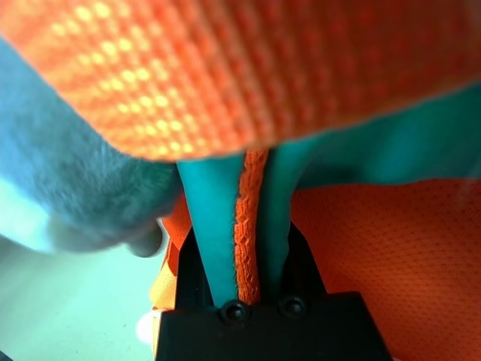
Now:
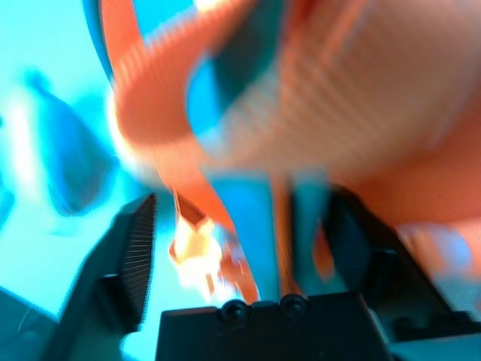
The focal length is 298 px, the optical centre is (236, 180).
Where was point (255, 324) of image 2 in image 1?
on the gripper
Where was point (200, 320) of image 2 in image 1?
on the gripper
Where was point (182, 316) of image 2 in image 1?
on the gripper
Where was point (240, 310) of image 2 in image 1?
on the gripper
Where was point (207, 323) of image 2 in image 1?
on the gripper
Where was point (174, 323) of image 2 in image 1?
on the gripper
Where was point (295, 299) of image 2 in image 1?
on the gripper
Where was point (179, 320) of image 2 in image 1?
on the gripper
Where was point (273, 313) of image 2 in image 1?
on the gripper
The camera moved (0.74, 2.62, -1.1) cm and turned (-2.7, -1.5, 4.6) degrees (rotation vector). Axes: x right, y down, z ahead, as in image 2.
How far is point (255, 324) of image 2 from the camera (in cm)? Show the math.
Match in image 1: it moves with the camera, so can't triangulate
Estimated depth: about 6.6 cm
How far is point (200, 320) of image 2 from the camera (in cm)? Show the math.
Match in image 1: it moves with the camera, so can't triangulate
Estimated depth: about 6.8 cm
